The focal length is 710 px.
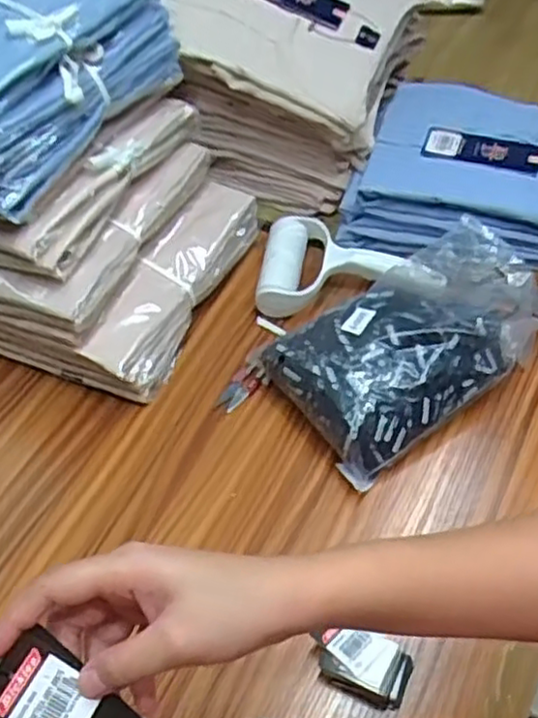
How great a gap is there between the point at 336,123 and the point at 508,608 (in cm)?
56.4

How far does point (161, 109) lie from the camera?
75.4cm

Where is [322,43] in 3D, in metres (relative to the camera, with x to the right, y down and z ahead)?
(0.058, -0.312, 0.815)

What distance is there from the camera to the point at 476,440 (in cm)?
64.5

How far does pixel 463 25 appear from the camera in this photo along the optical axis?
117.3cm

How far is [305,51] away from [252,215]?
0.569 ft

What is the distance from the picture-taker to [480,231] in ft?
2.461

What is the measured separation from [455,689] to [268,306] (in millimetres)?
421

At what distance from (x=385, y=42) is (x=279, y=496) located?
0.510m

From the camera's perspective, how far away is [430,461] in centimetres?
63.5

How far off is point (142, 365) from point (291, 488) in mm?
188

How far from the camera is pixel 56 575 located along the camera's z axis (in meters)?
0.291

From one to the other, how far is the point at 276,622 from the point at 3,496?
18.17 inches

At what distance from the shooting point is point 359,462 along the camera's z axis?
61.4 centimetres

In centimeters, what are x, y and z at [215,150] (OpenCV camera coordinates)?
(-5.8, -22.0, 86.1)

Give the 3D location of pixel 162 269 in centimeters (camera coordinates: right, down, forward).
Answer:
(-10.4, -7.8, 73.9)

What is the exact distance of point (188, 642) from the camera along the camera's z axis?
0.928 feet

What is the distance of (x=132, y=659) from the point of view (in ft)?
0.934
